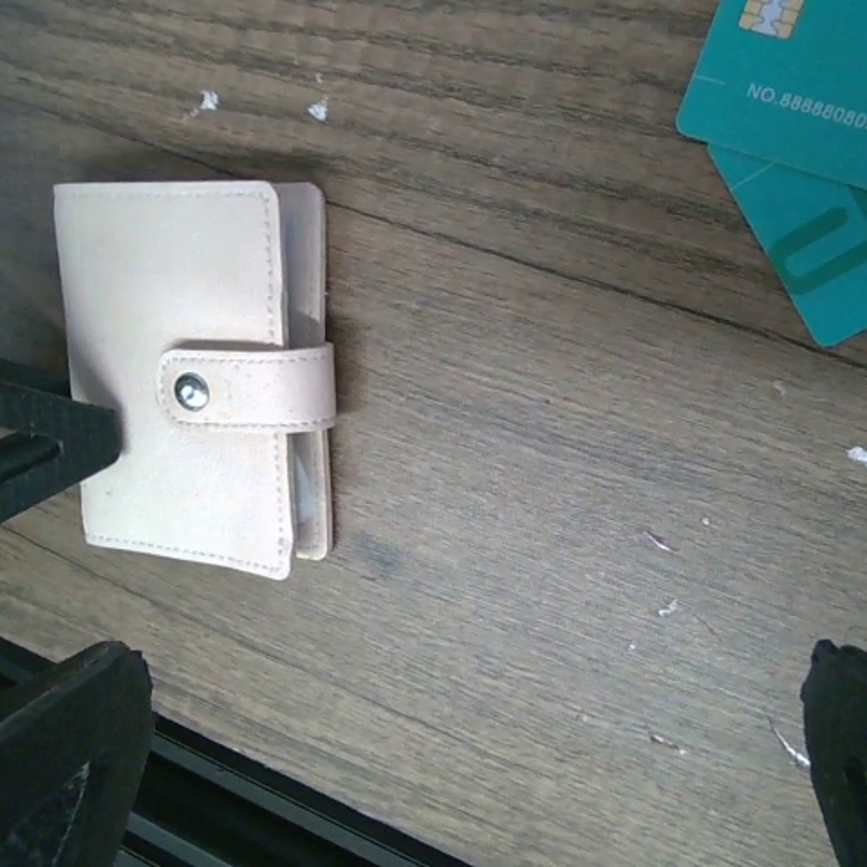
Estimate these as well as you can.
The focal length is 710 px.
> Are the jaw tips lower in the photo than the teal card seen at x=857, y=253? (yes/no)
Yes.
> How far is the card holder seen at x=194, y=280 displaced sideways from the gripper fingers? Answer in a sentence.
My estimate is 7.3cm left.
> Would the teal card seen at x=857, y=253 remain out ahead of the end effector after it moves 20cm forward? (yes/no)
No.
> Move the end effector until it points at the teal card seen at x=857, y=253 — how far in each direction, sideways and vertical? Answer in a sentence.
Translate 8.2cm right and 4.2cm up.
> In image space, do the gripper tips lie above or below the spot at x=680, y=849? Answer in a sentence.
In the image, the gripper tips are above the spot at x=680, y=849.
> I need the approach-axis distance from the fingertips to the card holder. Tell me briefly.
10.7cm forward.
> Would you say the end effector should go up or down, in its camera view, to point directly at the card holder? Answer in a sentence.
Nudge it up.
